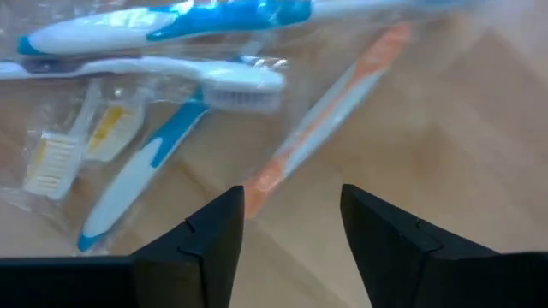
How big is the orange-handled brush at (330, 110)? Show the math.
Real span ≈ 10.3 cm
Edge pixels: (248, 201), (410, 24)
Apparent span = √((410 - 248)² + (201 - 24)²) = 240 px
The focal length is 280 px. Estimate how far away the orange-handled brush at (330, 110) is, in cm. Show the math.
Distance from the camera = focal length × real span / apparent span = 280 × 10.3 / 240 = 12.0 cm
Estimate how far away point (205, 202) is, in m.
0.131
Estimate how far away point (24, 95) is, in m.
0.126
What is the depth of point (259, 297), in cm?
13.5
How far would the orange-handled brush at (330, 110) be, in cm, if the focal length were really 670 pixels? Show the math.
Distance from the camera = focal length × real span / apparent span = 670 × 10.3 / 240 = 28.8 cm
